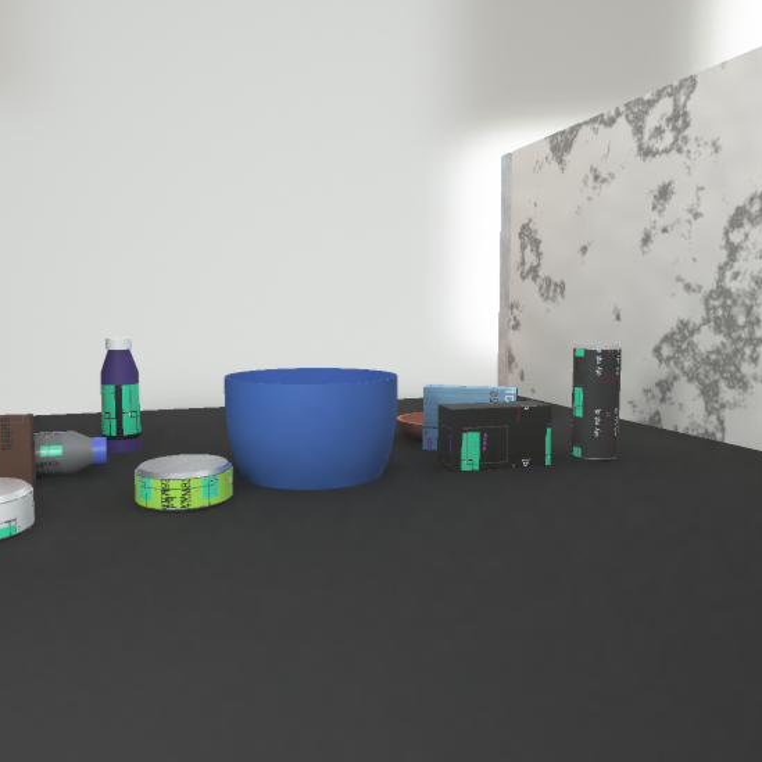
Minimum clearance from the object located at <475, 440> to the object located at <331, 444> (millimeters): 51 millimetres
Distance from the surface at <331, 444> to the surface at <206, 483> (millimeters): 122 millimetres
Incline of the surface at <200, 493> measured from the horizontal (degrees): 90°
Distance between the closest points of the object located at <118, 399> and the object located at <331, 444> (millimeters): 164 millimetres
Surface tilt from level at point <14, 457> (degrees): 90°
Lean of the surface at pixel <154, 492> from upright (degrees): 0°
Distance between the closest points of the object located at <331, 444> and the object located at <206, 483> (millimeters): 27 millimetres
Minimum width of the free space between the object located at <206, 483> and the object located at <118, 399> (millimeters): 210 millimetres
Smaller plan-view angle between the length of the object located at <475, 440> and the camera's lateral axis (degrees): 16°
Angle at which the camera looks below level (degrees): 6°
